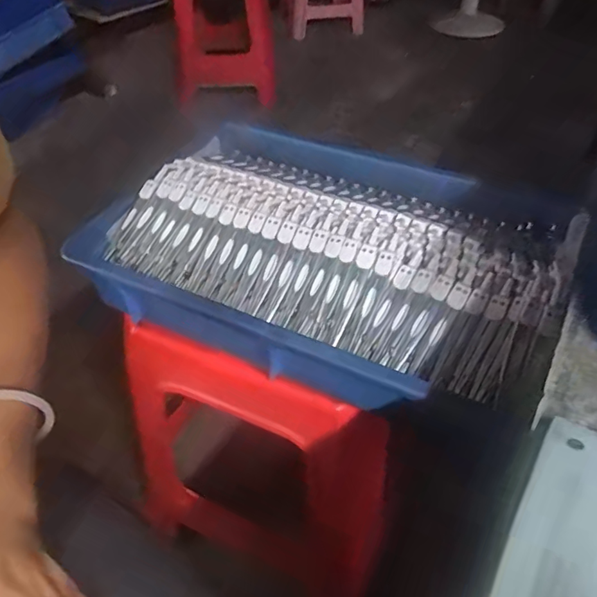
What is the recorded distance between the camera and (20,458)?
26.8cm

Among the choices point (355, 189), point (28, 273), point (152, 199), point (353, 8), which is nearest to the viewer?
point (28, 273)

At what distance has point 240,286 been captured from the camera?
453 millimetres

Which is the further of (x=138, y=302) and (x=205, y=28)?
(x=205, y=28)

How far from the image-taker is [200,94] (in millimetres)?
1781

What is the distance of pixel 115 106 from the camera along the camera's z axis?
1847 mm

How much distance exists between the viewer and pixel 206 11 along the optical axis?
162.3cm

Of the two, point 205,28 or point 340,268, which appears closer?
point 340,268

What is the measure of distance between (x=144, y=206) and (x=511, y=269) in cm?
34.9

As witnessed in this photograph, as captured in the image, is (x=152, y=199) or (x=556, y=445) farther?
(x=152, y=199)

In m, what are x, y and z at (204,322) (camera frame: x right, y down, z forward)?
(-0.078, 0.020, 0.418)

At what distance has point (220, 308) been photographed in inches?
15.81

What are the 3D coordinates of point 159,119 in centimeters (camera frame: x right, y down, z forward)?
(-50.4, -64.6, 181.3)

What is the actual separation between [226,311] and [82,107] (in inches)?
70.47

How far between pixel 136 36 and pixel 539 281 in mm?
1769

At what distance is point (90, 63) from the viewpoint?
182.5 cm

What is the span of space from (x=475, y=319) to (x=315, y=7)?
2.252m

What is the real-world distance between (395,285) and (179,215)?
0.710 ft

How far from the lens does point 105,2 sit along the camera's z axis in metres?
1.779

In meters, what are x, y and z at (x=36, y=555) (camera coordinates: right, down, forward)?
(-0.127, 0.125, 0.243)

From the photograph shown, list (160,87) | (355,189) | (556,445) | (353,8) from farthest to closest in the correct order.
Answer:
(353,8) → (160,87) → (355,189) → (556,445)

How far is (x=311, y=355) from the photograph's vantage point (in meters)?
0.381

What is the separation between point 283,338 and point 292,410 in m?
0.103
